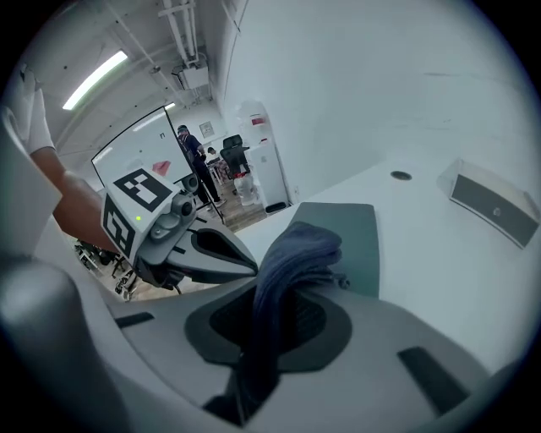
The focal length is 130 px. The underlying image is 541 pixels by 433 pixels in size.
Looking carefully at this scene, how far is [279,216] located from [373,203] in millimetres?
206

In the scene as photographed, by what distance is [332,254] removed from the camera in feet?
0.320

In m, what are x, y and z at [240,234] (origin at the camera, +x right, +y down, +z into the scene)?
(-0.066, 0.042, 0.272)

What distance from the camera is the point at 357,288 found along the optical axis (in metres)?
0.114

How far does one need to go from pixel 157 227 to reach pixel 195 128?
505.6 centimetres

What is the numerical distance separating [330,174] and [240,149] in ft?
5.449

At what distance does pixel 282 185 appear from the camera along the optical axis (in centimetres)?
142.9

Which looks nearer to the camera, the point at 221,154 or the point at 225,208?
the point at 221,154

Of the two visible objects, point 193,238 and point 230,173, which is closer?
point 193,238

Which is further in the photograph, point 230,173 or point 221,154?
point 230,173

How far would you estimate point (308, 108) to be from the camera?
590 mm

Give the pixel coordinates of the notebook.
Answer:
[342, 236]

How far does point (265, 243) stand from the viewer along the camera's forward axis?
23.2 cm

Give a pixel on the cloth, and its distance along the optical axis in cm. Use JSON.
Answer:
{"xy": [295, 249], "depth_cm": 9.4}

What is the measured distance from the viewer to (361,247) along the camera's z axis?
0.152m

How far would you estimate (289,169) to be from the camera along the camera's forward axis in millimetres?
1181

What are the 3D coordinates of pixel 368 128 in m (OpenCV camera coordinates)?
(0.378, -0.337, 0.366)

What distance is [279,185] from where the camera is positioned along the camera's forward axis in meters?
1.419

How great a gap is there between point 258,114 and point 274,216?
1237 millimetres
